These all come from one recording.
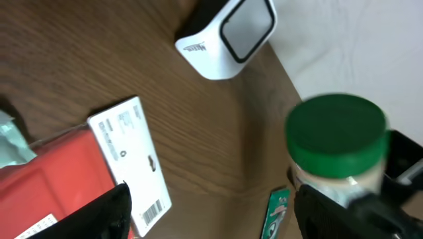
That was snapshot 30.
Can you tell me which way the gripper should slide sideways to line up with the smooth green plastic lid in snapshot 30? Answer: right
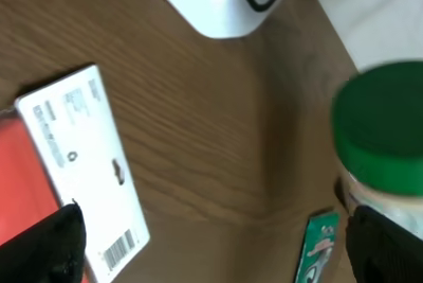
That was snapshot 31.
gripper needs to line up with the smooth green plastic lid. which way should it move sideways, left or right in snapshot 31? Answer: right
